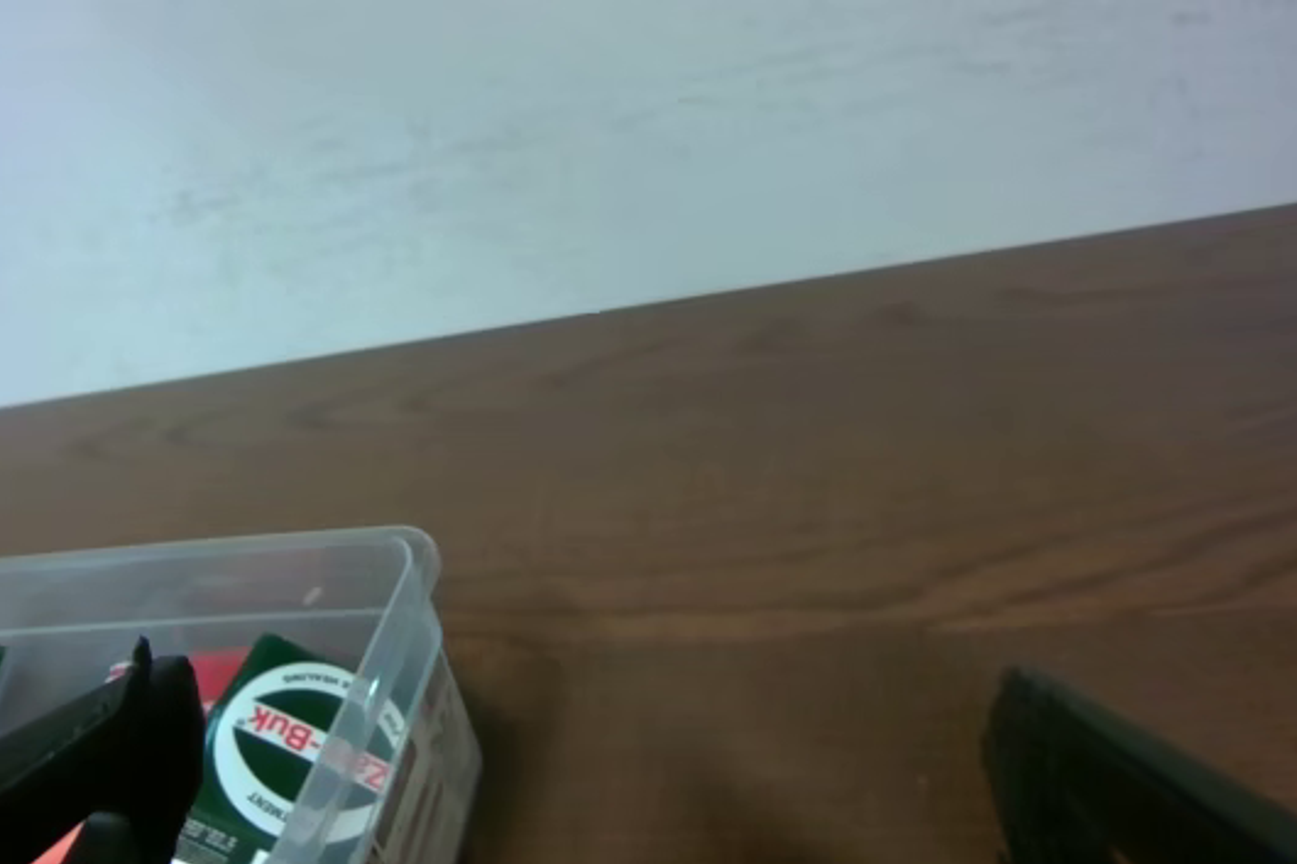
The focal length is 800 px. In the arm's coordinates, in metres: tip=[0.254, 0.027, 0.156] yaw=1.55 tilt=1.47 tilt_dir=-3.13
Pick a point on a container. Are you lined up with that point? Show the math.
Container: pixel (331, 588)
Going straight down, the gripper lands: below the picture
Offset right in the picture ≈ -0.115 m
Offset up in the picture ≈ 0.142 m
Picture right, in the arm's axes = (cos(yaw), sin(yaw)) = (cos(1.55), sin(1.55)) = (0.021, 1.000)
Picture up, in the arm's axes = (-sin(yaw), cos(yaw)) = (-1.000, 0.021)
Move = offset right × picture right + offset up × picture up = -0.115 × (0.021, 1.000) + 0.142 × (-1.000, 0.021) = (-0.144, -0.112) m
New position = tip + move = (0.254, 0.027) + (-0.144, -0.112) = (0.110, -0.085) m
Length of the move = √((-0.144)² + (-0.112)²) = 0.182 m
Lined up (within 0.02 m)? 0.182 ≥ 0.02, so no
